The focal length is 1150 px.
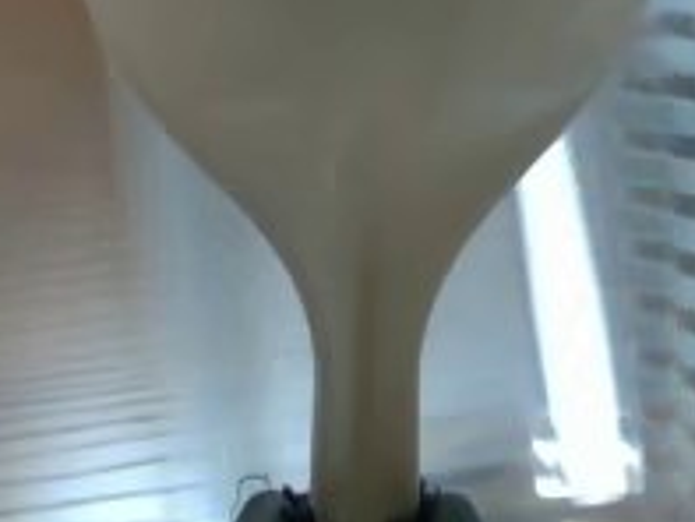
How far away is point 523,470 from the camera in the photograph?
300 millimetres

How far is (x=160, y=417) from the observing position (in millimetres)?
279

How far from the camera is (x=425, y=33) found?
0.322ft

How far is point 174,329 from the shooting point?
27.5 cm

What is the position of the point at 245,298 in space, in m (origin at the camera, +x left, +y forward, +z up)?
(0.024, 0.277, -0.008)

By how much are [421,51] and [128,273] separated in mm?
183

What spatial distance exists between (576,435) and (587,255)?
0.155 ft

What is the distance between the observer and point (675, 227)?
0.893 ft

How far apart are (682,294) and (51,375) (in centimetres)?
15.2

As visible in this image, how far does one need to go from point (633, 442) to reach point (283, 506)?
23.1 cm

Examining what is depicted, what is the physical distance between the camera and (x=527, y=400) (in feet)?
0.974

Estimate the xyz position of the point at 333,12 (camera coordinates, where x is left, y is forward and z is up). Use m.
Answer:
(0.001, 0.097, 0.021)

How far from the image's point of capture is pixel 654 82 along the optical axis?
268 mm

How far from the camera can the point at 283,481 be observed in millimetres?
288

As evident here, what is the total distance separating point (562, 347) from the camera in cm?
29.6

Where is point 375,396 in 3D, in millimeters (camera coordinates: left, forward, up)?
(-2, 98, -11)
